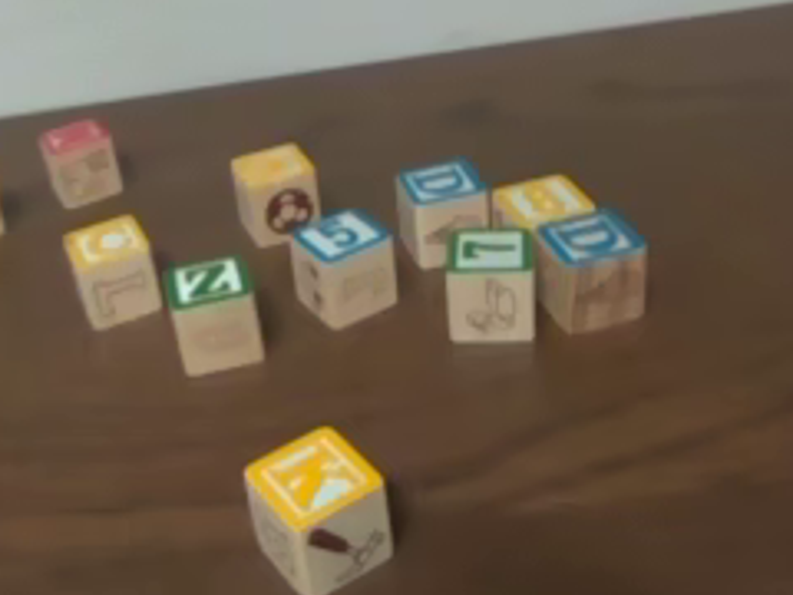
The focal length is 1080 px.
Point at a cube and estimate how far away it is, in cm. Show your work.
Position in the image: (213, 309)
Opposite edges: (204, 261), (222, 369)
Apparent size = sqrt((222 - 204)^2 + (369 - 261)^2) = 109 px
Real size: about 4.0 cm
Distance = focal length * real size / apparent size = 1080 * 4.0 / 109 = 39.6 cm
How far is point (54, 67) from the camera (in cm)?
60.8
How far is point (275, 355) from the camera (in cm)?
40.0
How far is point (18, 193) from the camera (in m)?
0.54
